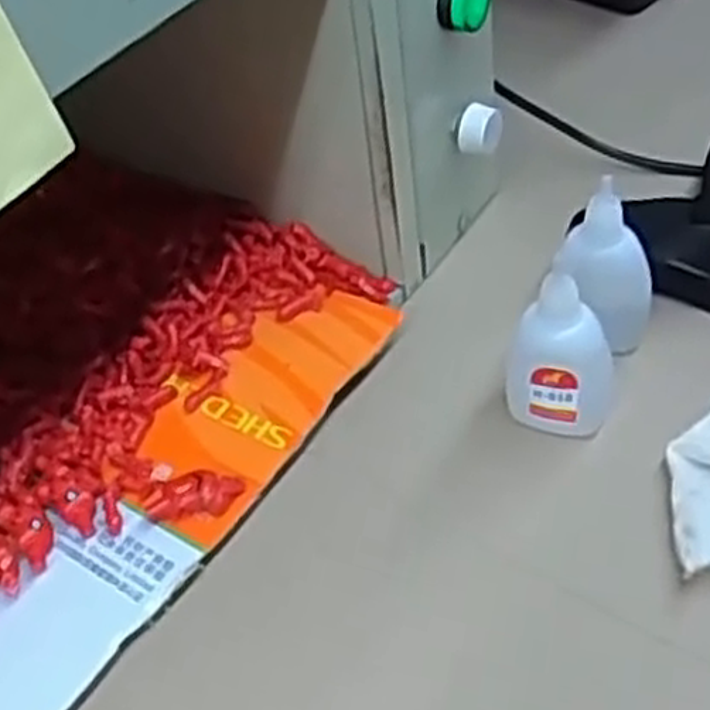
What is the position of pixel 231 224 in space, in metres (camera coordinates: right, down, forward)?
(-0.067, -0.071, 0.568)

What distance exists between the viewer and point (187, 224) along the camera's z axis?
1.892 feet

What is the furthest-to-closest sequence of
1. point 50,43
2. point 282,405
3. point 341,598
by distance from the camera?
point 282,405 → point 341,598 → point 50,43

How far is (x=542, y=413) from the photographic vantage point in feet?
1.58

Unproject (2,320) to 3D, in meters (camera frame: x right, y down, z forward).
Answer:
(-0.179, -0.018, 0.530)

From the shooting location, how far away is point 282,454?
48.0 cm

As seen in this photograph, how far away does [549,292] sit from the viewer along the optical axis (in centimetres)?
44.6

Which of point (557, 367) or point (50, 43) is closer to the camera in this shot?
point (50, 43)

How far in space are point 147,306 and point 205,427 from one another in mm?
76

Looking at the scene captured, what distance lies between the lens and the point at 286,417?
492 mm

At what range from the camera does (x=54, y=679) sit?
1.347ft

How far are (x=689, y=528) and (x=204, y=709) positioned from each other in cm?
20.0

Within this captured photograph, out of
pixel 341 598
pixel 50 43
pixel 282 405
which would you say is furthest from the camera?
pixel 282 405

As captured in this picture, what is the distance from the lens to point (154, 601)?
432 millimetres

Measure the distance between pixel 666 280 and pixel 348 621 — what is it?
23.5 cm

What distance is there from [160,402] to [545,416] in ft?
0.58

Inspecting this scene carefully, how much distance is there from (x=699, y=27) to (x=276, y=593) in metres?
0.55

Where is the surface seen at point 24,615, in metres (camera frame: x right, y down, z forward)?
(-0.134, 0.105, 0.430)

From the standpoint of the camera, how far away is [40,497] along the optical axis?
1.506 feet

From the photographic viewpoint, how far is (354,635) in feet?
1.42

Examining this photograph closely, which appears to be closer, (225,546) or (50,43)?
(50,43)
